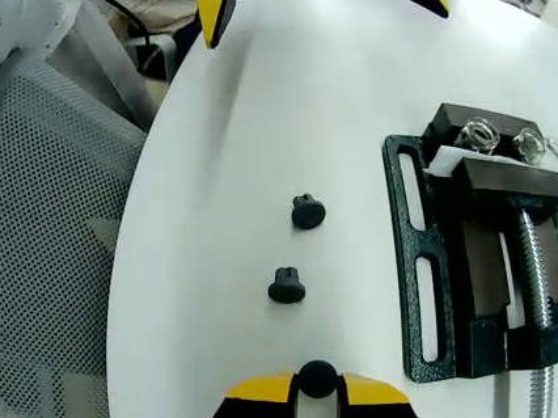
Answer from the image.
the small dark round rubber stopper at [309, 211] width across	2 cm
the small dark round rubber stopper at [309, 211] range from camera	15 cm
